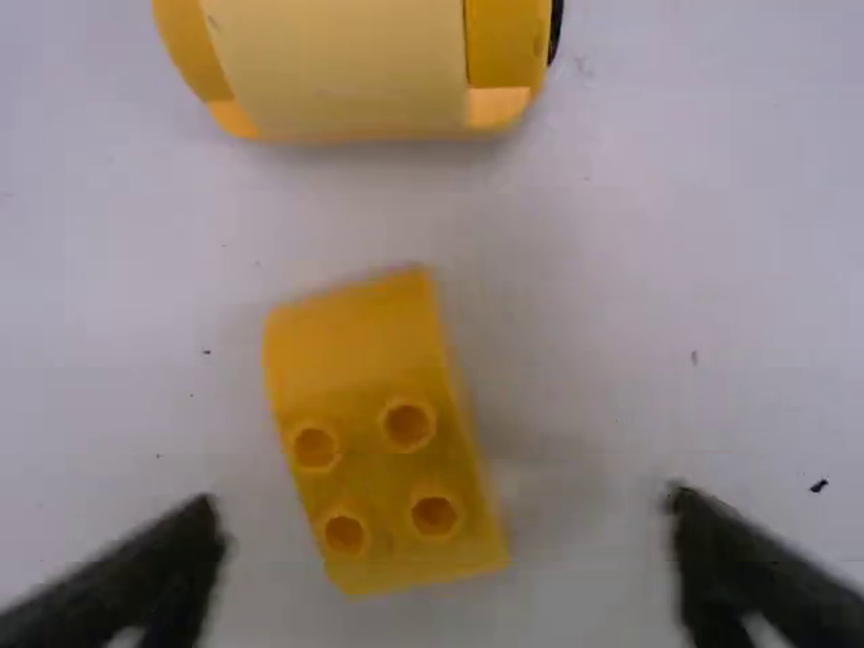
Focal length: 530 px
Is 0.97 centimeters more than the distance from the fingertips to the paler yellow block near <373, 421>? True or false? false
